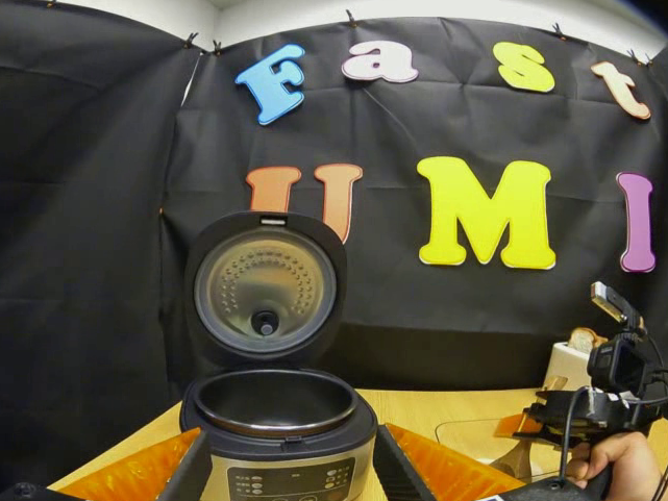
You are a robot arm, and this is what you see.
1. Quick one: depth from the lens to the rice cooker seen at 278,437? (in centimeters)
23.7 cm.
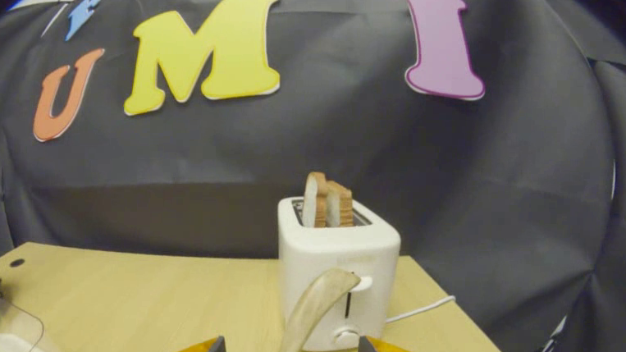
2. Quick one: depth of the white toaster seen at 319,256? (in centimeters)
24.2 cm.
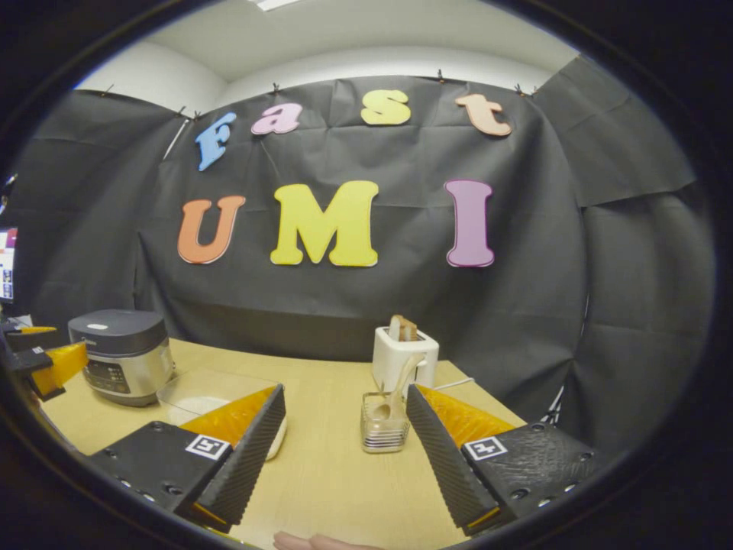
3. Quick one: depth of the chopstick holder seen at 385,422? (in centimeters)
33.2 cm.
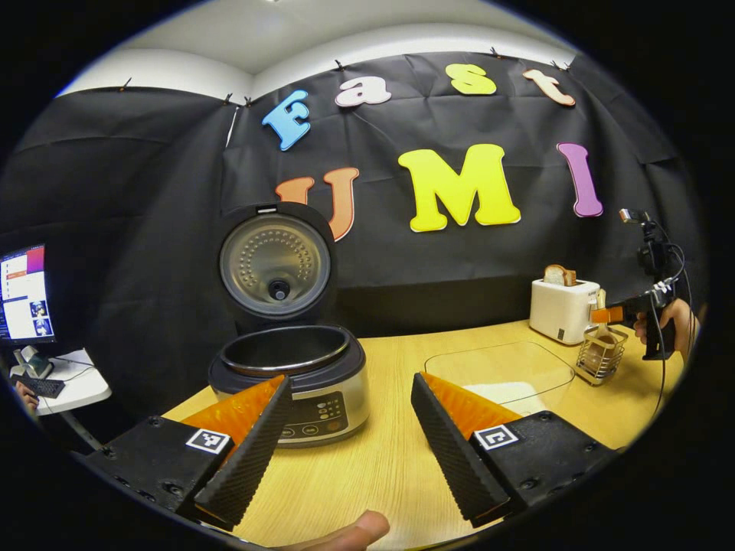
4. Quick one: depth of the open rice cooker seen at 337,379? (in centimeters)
22.0 cm.
